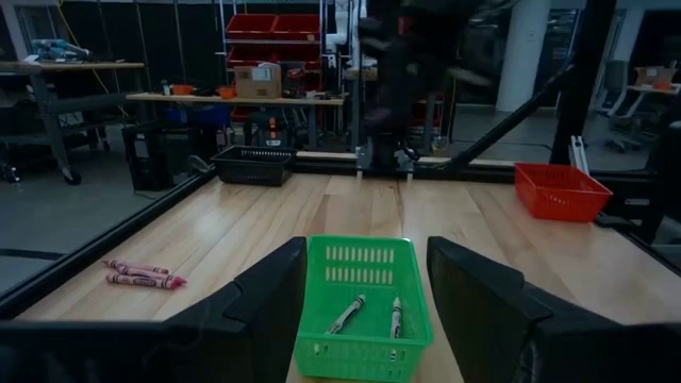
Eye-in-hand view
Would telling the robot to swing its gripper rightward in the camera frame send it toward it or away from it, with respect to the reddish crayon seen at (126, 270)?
Away from it.
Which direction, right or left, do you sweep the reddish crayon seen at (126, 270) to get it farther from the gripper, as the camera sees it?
Left.
